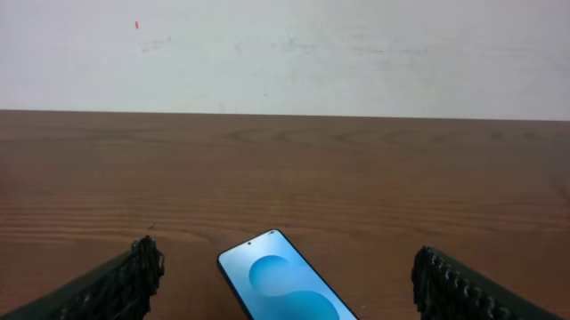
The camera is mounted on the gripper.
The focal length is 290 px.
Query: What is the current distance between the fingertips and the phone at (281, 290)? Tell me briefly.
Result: Right now, the phone at (281, 290) is 18.7 cm from the gripper tips.
